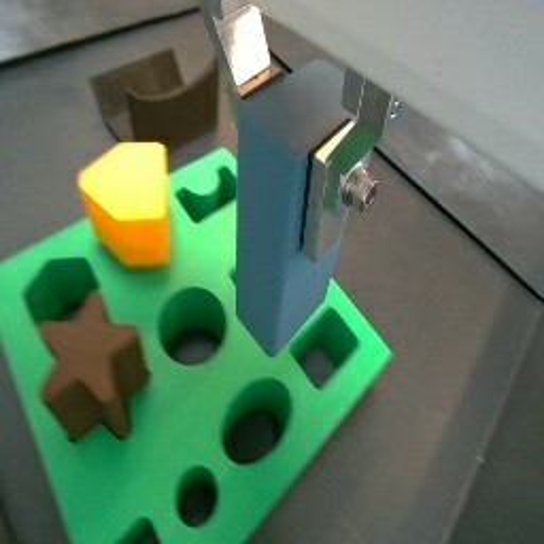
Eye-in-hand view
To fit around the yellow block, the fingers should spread 2.4 inches.
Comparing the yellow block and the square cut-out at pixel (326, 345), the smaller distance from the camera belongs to the yellow block.
